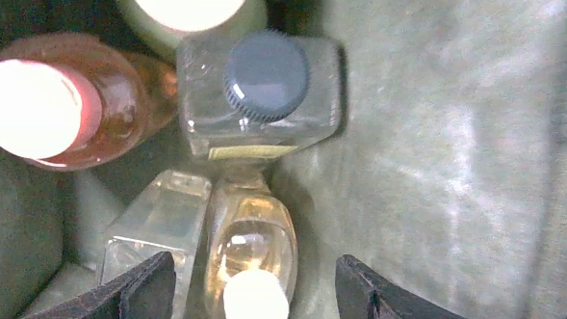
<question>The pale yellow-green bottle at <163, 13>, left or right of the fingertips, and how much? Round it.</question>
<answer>left: 0.04 m</answer>
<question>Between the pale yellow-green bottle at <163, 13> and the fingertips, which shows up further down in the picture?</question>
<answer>the fingertips</answer>
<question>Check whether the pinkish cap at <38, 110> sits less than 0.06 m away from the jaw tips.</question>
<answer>no</answer>
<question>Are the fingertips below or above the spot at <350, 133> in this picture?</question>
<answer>below</answer>
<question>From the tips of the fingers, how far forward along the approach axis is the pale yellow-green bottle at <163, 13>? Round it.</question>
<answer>0.06 m</answer>
